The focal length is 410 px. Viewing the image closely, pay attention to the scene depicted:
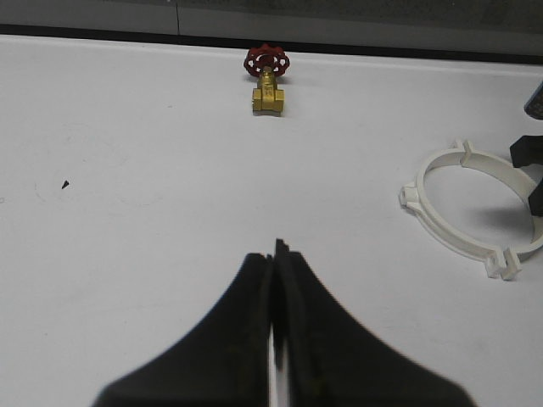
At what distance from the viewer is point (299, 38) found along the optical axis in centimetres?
54.5

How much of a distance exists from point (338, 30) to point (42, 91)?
1.169 feet

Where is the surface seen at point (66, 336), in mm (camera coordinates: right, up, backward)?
(-146, -108, -298)

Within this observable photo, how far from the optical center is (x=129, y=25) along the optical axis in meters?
0.520

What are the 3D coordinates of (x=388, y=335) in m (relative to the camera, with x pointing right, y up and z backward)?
(0.089, -0.116, -0.321)

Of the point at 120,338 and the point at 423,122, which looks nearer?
the point at 120,338

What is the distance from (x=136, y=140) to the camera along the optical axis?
42.2 centimetres

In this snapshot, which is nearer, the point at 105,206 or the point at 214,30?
the point at 105,206

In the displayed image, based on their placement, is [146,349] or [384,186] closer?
[146,349]

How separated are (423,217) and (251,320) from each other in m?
0.336

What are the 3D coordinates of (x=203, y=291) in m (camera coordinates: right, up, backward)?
(-0.054, -0.084, -0.329)

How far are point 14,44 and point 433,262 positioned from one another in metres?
0.523

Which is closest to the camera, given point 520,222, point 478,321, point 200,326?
point 200,326

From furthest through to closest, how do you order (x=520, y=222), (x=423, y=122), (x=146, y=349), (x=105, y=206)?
(x=423, y=122) > (x=520, y=222) > (x=105, y=206) > (x=146, y=349)

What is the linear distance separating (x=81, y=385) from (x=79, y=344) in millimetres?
28

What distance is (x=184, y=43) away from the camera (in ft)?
1.760

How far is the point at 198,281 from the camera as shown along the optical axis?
0.334m

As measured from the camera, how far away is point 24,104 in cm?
43.8

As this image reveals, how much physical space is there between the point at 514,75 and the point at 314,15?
0.282 metres

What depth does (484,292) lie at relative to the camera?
0.352m

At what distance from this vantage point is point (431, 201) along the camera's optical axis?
0.409 m

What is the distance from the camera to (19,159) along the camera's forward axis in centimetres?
39.2

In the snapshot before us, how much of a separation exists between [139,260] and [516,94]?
49.2cm
